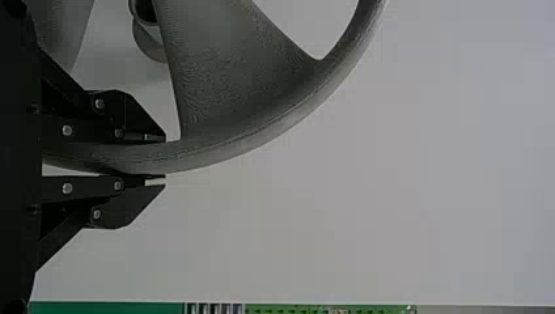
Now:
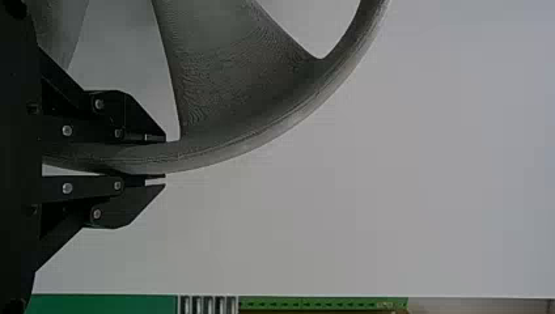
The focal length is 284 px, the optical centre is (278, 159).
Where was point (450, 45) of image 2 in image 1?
[405, 87]
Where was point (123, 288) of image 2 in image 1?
[135, 296]
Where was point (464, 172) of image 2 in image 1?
[425, 191]
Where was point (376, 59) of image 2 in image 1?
[343, 100]
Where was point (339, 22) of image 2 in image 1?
hidden
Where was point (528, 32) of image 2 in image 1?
[468, 75]
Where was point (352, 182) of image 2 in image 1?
[328, 202]
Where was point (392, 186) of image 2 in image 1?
[362, 205]
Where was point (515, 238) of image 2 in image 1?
[477, 250]
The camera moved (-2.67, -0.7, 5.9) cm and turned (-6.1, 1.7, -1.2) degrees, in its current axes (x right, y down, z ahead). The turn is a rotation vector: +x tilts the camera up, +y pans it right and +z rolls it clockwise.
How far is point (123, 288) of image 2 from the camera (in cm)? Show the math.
In image 1: (135, 296)
Lens distortion: small
Without the rotation = (135, 296) rotated by (6.1, -1.7, 1.2) degrees = (128, 259)
Shift in y = 259 - 288 = -29 px
Pixels from centre = 259 - 159 = 100 px
Depth = (focal length · move down - pixels from centre · move ahead) / shift = (284 · (-0.7) - 100 · 5.9) / (-29) = (-198.8 - 590) / (-29) = -788.8 / (-29) = 27.2 cm
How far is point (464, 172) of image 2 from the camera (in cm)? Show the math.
In image 1: (425, 191)
Lens distortion: small
Without the rotation = (425, 191) rotated by (6.1, -1.7, 1.2) degrees = (413, 163)
Shift in x = 413 - 464 = -51 px
Pixels from centre = 413 - 278 = 135 px
Depth = (focal length · move right - pixels from centre · move ahead) / shift = (284 · (-2.67) - 135 · 5.9) / (-51) = (-758.28 - 796.5) / (-51) = -1554.78 / (-51) = 30.5 cm
